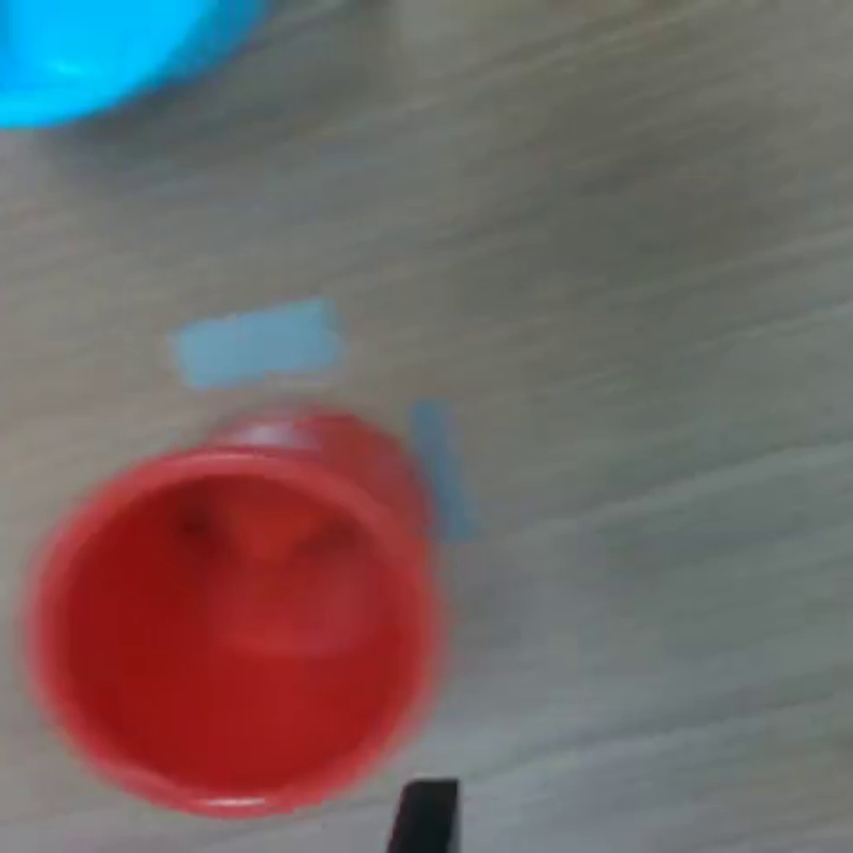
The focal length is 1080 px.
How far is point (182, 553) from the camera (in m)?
0.316
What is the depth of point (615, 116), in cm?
29.1
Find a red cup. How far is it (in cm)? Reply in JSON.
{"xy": [231, 613], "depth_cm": 32.4}
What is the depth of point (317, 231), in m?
0.298
